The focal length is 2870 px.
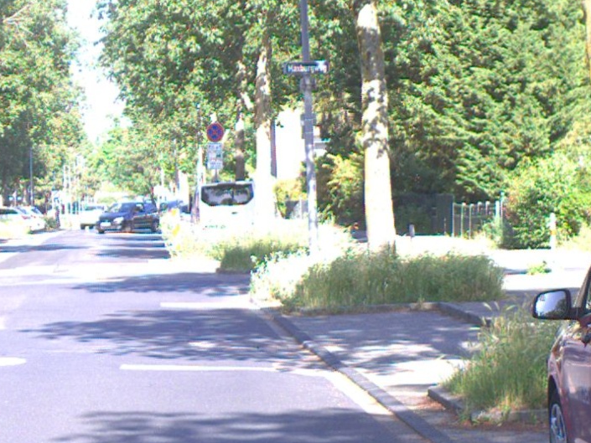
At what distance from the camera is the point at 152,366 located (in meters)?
26.2

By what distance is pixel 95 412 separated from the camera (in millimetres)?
20071

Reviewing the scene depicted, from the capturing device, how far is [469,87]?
249 ft

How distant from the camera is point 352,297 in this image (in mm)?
36888

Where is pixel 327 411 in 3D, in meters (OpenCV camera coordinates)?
(0.22, 1.35, 20.51)

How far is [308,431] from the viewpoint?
741 inches

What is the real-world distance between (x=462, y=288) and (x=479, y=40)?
40658 millimetres

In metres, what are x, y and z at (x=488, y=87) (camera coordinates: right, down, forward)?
(5.09, -3.53, 76.49)

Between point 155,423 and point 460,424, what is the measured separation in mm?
2072

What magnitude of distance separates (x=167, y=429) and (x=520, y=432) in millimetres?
2403

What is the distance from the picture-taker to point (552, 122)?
75.5 m

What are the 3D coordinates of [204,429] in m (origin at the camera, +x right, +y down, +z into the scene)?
(-0.60, 1.38, 19.15)

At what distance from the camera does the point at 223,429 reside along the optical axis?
18926 mm

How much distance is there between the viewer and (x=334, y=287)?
37.6 m

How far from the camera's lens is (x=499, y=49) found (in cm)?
7606
